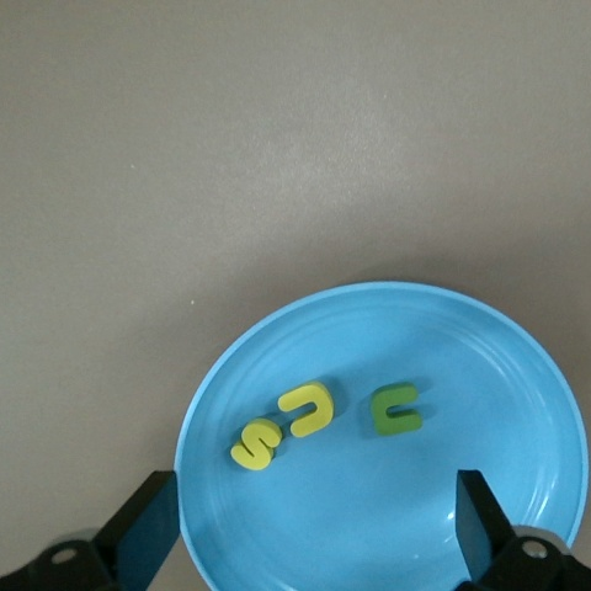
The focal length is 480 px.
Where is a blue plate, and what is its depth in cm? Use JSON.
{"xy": [349, 510], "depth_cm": 24.5}
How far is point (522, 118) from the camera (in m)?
0.227
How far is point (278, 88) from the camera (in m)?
0.220
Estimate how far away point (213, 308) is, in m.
0.234
